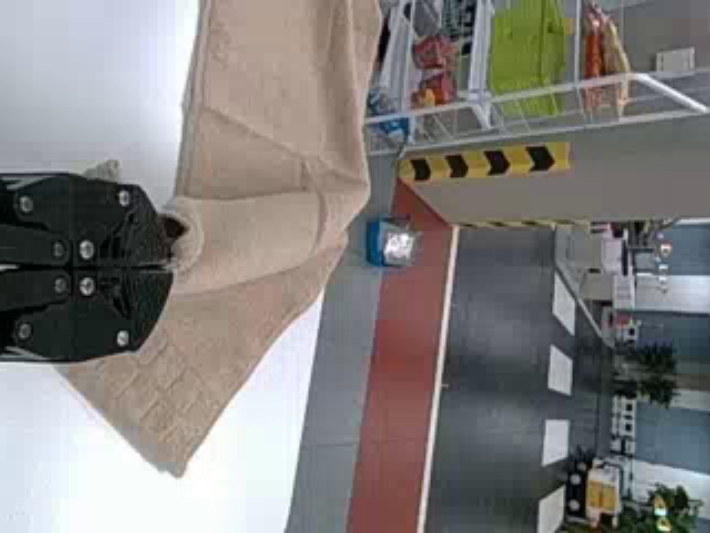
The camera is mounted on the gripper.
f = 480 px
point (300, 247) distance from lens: 403 mm
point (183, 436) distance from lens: 377 mm
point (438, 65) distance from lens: 1700 mm
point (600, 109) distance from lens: 1595 mm
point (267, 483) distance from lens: 470 mm
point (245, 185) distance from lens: 440 mm
